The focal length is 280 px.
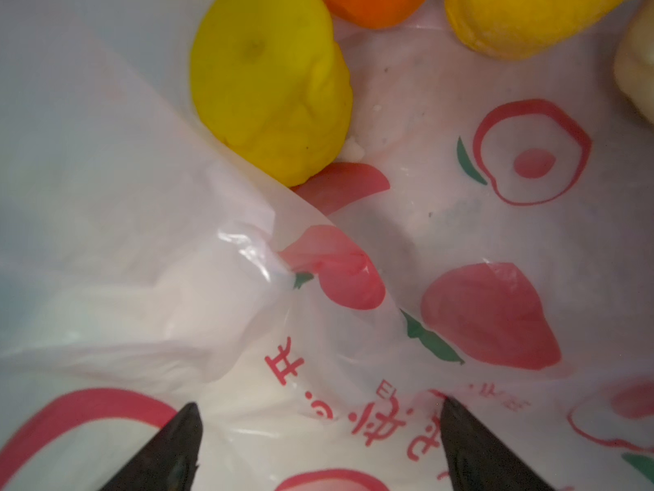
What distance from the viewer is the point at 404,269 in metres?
0.143

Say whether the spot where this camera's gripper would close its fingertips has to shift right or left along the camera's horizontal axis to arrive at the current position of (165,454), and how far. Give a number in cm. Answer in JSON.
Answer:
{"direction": "left", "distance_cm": 3.8}

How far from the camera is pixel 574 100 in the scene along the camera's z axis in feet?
0.437

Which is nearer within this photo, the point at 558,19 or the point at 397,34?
the point at 558,19

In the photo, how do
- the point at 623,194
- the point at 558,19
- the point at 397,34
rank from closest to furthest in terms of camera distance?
the point at 558,19
the point at 623,194
the point at 397,34

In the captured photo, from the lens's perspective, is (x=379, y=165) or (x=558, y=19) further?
(x=379, y=165)

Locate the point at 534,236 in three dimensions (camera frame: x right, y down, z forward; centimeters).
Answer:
(9.7, -0.4, 13.3)

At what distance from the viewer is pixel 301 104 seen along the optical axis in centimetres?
10.8

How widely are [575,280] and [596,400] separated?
0.165 feet

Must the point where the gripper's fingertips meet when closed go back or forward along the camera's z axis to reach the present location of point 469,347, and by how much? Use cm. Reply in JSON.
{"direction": "forward", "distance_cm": 4.3}

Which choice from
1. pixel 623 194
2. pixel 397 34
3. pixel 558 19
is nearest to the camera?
pixel 558 19

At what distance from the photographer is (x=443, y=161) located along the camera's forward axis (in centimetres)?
14.3

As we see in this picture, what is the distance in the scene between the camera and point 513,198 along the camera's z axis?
0.136 m

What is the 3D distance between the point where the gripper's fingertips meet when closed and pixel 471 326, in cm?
8.8

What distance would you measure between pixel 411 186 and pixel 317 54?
2.87 inches

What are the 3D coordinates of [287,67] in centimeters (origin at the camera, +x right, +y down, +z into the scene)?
(-1.5, -6.1, 10.3)

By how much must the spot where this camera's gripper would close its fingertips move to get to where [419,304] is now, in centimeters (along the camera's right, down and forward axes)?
(5.2, -2.5, 4.9)

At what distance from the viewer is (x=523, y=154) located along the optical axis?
0.447 ft

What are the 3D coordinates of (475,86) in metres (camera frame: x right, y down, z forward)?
(0.072, -0.073, 0.141)

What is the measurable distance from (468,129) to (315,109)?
0.080 metres

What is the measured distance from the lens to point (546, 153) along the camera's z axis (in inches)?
5.28

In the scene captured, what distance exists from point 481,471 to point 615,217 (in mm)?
124

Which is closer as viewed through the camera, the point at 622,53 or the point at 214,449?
the point at 622,53

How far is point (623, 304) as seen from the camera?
126 mm

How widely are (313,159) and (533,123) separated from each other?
10.5 centimetres

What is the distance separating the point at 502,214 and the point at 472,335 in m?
0.056

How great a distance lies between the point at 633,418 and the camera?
121mm
